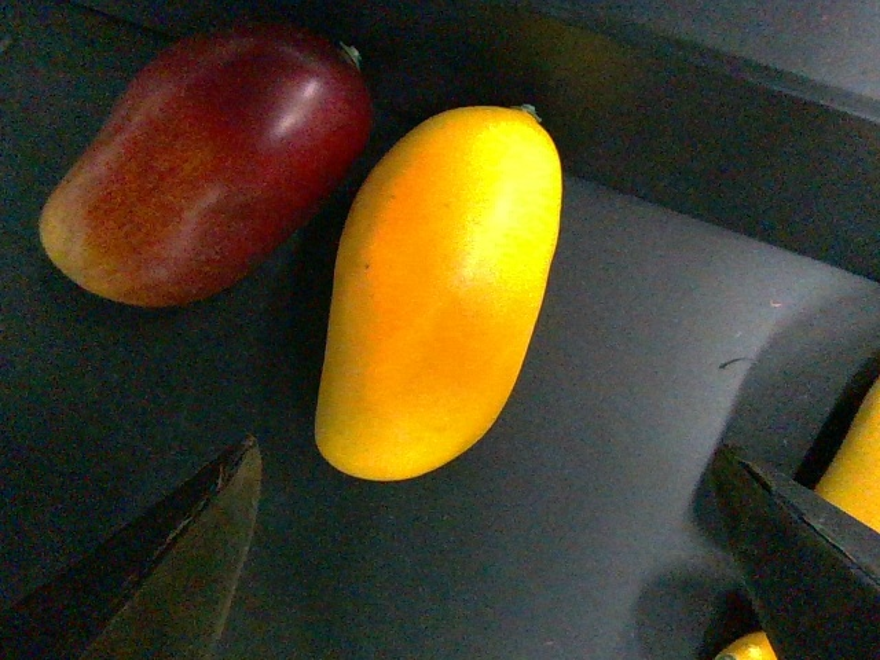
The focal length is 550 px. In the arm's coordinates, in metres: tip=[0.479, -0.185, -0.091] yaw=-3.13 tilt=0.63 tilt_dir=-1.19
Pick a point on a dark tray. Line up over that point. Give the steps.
Dark tray: at (646, 413)
Going straight down, the gripper lands at: (531, 416)
Error right in the picture ≈ 0.039 m
Error up in the picture ≈ 0.003 m
Picture right, in the arm's axes = (cos(yaw), sin(yaw)) = (cos(-3.13), sin(-3.13)) = (-1.000, -0.012)
Picture up, in the arm's axes = (-sin(yaw), cos(yaw)) = (0.012, -1.000)
Move = error right × picture right + error up × picture up = 0.039 × (-1.000, -0.012) + 0.003 × (0.012, -1.000) = (-0.039, -0.003) m
New position = tip + move = (0.479, -0.185) + (-0.039, -0.003) = (0.440, -0.188) m
Length of the move = √((-0.039)² + (-0.003)²) = 0.039 m
Already lined up (within 0.02 m)? 0.039 ≥ 0.02, so no
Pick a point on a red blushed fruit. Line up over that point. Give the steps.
Red blushed fruit: at (206, 165)
Going straight down, the gripper lands at: (531, 416)
Error right in the picture ≈ -0.082 m
Error up in the picture ≈ 0.072 m
Picture right, in the arm's axes = (cos(yaw), sin(yaw)) = (cos(-3.13), sin(-3.13)) = (-1.000, -0.012)
Picture up, in the arm's axes = (-sin(yaw), cos(yaw)) = (0.012, -1.000)
Move = error right × picture right + error up × picture up = -0.082 × (-1.000, -0.012) + 0.072 × (0.012, -1.000) = (0.083, -0.071) m
New position = tip + move = (0.479, -0.185) + (0.083, -0.071) = (0.562, -0.256) m
Length of the move = √(0.083² + (-0.071)²) = 0.109 m
Already lined up (within 0.02 m)? 0.109 ≥ 0.02, so no
